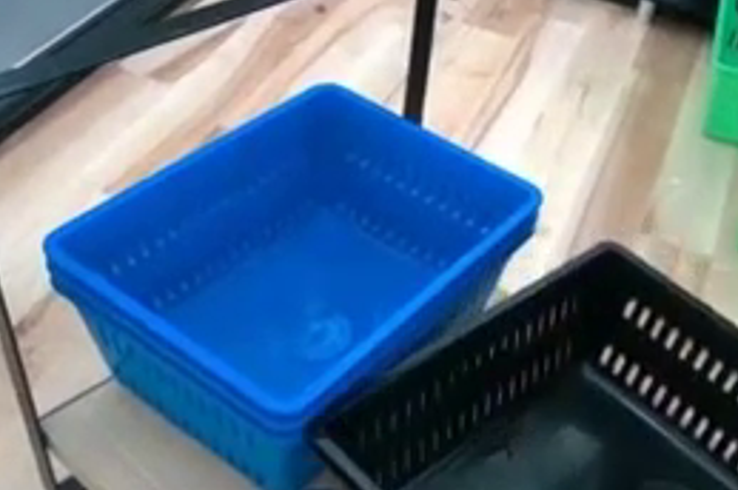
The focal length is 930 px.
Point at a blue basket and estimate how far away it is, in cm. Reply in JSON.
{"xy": [292, 274], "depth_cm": 39.0}
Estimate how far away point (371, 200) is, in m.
0.409
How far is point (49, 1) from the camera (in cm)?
223.2
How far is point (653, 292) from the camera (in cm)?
34.9
